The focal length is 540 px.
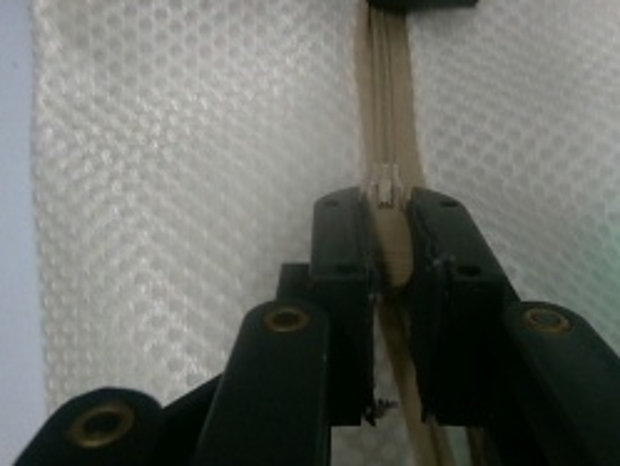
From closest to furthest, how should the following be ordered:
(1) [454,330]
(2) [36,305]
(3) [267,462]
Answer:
(3) [267,462] → (1) [454,330] → (2) [36,305]

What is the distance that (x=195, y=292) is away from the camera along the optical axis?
0.387 feet

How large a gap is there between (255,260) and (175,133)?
35mm

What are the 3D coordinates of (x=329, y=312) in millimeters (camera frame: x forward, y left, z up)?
(73, -3, -11)

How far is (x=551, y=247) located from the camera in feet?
0.40

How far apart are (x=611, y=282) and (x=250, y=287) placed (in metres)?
0.08

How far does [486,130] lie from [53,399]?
11.4cm

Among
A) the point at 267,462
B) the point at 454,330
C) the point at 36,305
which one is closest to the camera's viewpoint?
the point at 267,462

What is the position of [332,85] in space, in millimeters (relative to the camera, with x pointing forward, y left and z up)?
(125, -5, 34)

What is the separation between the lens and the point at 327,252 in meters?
0.08

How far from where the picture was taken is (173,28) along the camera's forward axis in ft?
0.42

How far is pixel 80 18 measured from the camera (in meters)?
0.13

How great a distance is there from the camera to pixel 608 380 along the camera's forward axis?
56mm

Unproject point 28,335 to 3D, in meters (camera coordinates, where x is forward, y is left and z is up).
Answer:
(0.120, 0.061, -0.022)

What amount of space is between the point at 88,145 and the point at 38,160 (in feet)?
0.04

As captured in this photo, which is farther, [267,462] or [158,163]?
[158,163]

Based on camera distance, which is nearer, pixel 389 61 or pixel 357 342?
pixel 357 342

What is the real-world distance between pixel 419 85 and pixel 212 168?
0.05 metres

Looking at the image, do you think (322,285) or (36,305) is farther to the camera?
(36,305)

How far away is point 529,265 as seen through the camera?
0.379 ft

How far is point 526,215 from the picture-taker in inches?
4.87

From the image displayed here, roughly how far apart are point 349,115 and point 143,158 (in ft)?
0.16

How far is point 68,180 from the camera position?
4.79 inches
